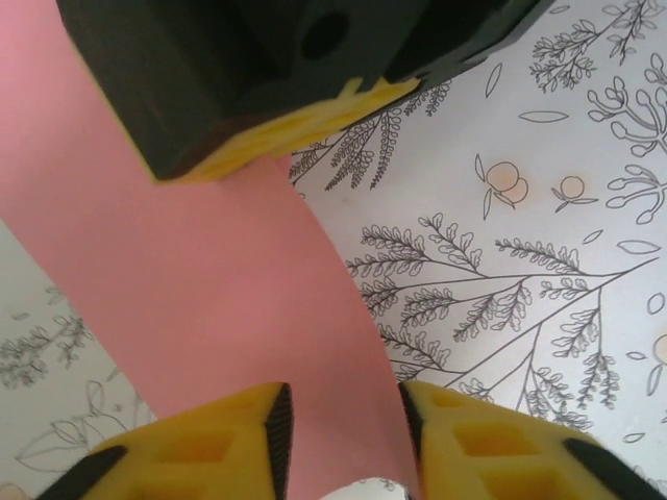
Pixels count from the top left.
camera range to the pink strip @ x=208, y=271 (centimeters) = 13
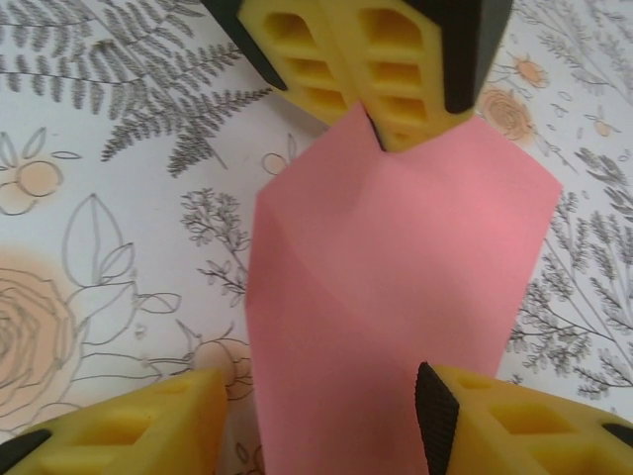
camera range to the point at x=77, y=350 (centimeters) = 9
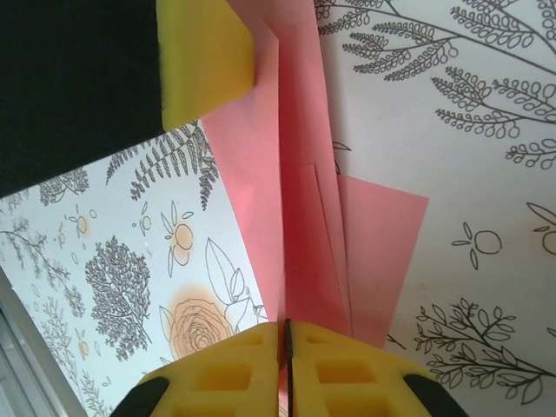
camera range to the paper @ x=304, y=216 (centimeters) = 10
